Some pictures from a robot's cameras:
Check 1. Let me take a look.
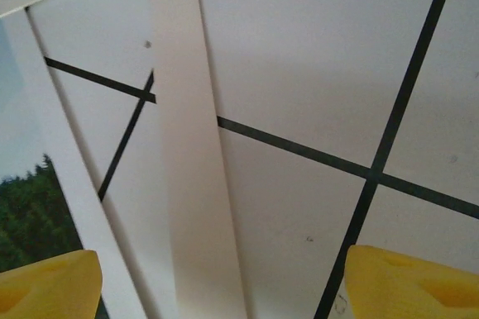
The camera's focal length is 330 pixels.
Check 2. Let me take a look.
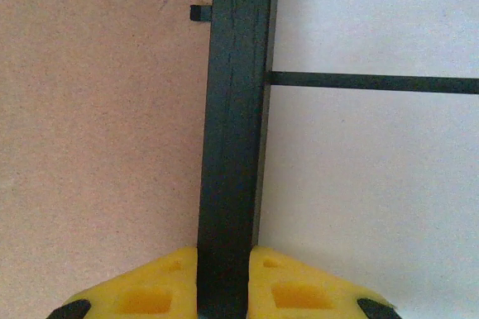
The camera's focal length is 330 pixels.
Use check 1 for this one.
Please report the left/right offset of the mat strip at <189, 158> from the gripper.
1.2 centimetres to the left
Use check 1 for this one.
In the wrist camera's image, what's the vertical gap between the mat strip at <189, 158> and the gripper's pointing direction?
0.8 centimetres up
